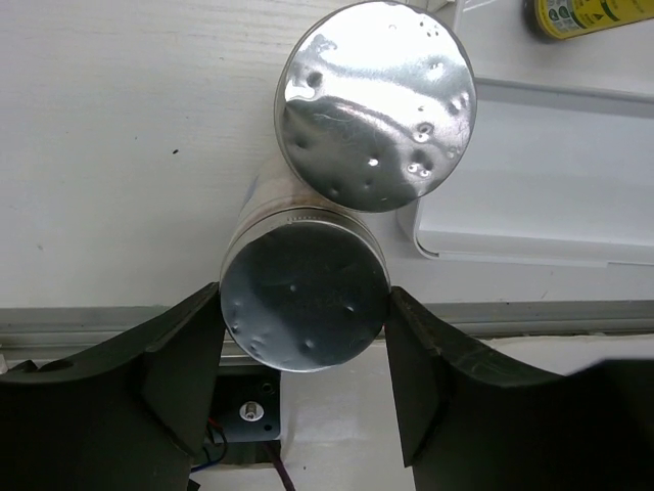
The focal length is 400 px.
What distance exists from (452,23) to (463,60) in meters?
0.116

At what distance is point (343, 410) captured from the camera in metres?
0.332

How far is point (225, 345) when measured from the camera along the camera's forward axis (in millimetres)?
308

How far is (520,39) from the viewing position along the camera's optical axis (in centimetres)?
24.0

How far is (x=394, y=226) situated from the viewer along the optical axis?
0.283 meters

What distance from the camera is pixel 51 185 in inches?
9.96

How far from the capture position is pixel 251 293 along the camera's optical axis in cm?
12.9

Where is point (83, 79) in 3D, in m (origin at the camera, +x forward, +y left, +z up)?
(0.233, 0.139, 0.100)

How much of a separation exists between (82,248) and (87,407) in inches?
9.57

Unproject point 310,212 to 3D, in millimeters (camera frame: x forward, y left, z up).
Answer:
(125, 3, 12)

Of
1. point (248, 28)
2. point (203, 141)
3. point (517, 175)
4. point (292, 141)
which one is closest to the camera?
point (292, 141)

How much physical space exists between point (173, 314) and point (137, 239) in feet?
0.599

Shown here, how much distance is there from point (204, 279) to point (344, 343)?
175 millimetres

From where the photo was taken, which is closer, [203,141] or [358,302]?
[358,302]

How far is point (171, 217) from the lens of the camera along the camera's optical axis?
0.268 metres

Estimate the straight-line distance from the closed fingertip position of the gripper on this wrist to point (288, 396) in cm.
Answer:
20.1

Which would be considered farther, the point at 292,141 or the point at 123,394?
the point at 292,141

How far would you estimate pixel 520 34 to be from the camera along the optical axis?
0.239 metres

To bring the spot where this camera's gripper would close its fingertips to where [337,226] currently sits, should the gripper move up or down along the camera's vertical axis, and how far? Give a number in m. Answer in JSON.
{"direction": "up", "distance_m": 0.024}

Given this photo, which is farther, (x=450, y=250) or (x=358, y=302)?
(x=450, y=250)

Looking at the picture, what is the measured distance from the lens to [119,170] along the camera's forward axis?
0.254 m

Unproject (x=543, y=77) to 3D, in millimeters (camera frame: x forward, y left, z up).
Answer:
(249, -140, 108)

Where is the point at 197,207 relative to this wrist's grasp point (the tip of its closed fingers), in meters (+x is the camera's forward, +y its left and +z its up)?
(0.117, 0.076, 0.045)

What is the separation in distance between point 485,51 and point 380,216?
119 mm

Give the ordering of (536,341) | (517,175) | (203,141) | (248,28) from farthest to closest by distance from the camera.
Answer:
(536,341) → (517,175) → (203,141) → (248,28)

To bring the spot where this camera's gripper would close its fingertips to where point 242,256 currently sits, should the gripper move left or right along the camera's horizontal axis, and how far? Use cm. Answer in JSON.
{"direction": "left", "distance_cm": 1.8}

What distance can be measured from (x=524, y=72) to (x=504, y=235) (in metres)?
0.108
